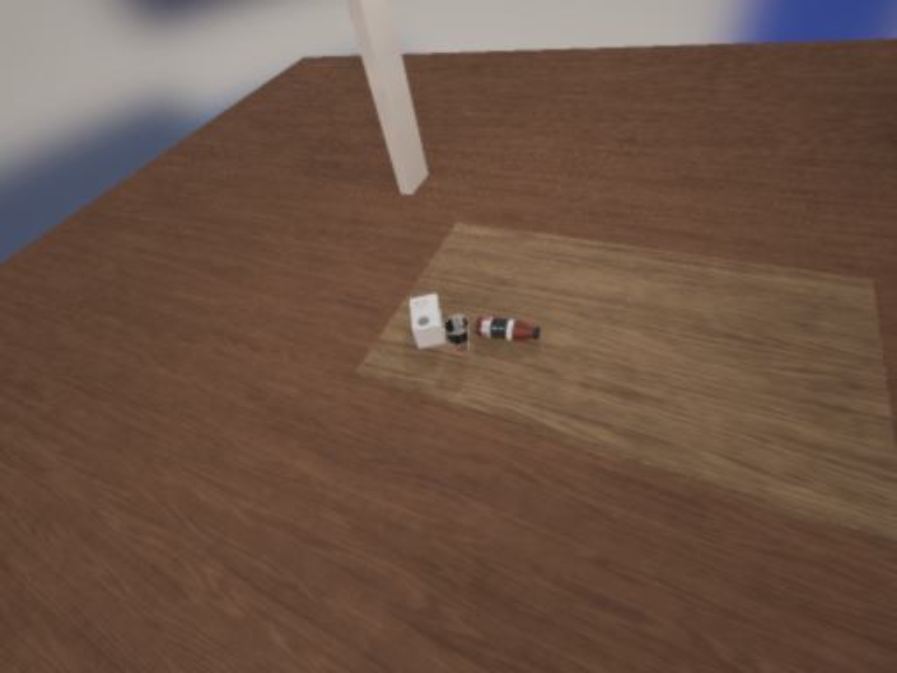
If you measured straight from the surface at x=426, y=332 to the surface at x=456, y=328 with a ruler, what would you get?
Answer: 73mm
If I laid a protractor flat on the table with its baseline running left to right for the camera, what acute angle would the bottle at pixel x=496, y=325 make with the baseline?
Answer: 18 deg
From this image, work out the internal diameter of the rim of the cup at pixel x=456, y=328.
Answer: 57mm
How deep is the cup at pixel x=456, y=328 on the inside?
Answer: 81mm
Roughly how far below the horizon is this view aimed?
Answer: 49 deg
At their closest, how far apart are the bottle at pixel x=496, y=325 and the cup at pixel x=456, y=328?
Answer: 18mm
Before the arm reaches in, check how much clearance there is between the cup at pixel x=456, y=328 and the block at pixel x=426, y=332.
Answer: 14mm
